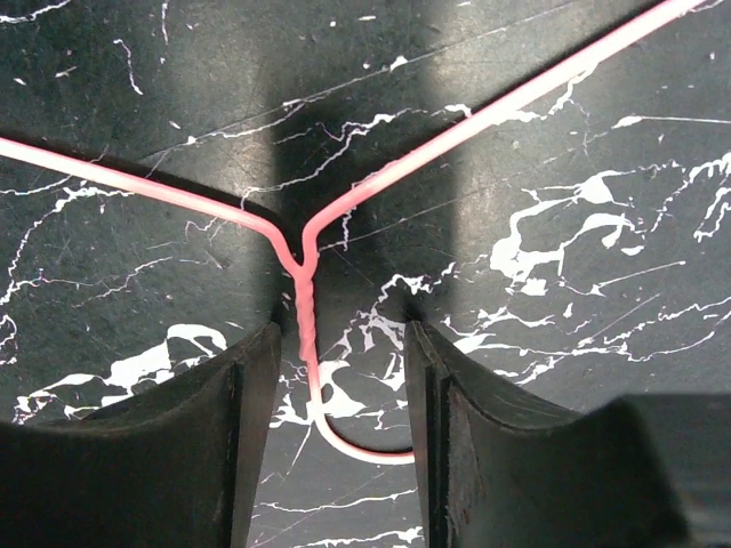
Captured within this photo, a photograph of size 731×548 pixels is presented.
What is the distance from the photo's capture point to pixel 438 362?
102mm

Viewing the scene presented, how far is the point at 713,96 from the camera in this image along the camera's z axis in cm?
11.5

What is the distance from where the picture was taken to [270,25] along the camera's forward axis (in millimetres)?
109

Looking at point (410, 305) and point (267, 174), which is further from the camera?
point (410, 305)

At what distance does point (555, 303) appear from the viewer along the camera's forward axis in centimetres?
14.6

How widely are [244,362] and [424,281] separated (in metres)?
0.064

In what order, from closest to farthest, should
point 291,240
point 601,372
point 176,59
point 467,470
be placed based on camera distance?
point 467,470, point 176,59, point 291,240, point 601,372

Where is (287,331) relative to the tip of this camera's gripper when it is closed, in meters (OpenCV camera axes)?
(-0.019, 0.001, 0.004)

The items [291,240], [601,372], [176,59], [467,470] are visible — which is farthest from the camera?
[601,372]

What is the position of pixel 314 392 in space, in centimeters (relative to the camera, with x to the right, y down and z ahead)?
(-1.9, 4.1, 16.1)

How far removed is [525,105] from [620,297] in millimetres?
71

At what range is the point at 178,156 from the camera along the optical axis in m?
0.125

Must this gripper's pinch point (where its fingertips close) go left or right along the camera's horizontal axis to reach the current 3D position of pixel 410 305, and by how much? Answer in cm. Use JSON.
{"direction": "right", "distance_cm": 2.3}

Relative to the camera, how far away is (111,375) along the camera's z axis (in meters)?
0.163

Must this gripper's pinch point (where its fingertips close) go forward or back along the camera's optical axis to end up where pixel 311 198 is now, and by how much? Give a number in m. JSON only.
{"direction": "back", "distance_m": 0.019}

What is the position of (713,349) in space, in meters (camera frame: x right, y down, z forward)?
(0.120, 0.025, 0.154)

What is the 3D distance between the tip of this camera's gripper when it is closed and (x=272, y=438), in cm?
6.2

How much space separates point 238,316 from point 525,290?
95 mm

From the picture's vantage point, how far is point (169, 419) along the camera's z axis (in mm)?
65

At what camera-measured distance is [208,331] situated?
15.3cm

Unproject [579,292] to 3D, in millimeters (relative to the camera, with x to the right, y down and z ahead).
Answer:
(69, 5, 144)

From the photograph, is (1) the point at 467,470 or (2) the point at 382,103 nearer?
(1) the point at 467,470

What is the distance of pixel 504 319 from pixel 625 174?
5.6cm

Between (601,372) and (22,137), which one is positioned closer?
(22,137)

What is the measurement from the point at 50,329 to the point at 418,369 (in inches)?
5.07

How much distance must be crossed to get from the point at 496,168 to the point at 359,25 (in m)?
0.052

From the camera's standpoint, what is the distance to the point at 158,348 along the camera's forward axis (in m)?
0.157
